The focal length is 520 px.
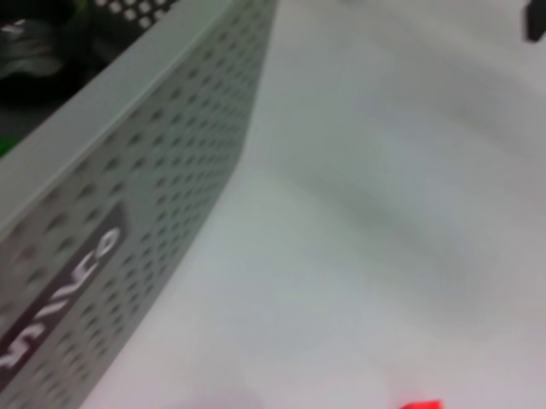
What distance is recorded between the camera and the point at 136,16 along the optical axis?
0.30m

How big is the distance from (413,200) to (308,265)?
84 millimetres

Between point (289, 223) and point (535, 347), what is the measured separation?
0.464 feet

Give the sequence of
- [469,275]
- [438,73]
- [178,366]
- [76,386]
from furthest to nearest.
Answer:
[438,73], [469,275], [178,366], [76,386]

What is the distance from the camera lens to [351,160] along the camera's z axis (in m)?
0.32

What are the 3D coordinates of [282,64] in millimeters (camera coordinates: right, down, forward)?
(11, -100, 362)

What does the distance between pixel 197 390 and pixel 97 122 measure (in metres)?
0.16

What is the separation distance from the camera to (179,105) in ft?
0.49

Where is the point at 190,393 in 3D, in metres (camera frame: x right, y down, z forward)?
(-0.033, 0.080, 0.226)

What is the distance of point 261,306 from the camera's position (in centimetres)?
25.5

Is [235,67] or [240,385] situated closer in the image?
[235,67]

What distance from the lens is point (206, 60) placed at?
155mm

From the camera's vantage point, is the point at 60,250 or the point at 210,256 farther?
the point at 210,256

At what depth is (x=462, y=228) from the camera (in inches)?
12.05

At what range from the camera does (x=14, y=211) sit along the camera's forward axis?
0.282 feet

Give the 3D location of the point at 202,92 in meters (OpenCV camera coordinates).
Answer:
(-0.021, -0.037, 0.165)

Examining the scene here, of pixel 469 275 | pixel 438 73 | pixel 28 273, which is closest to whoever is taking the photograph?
pixel 28 273

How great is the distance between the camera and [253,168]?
304 millimetres

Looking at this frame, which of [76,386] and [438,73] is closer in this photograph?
[76,386]

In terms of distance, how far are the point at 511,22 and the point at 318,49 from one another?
189 millimetres

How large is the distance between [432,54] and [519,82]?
0.07m

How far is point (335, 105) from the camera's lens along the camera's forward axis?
34.8cm

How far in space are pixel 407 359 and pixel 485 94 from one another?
22.4cm
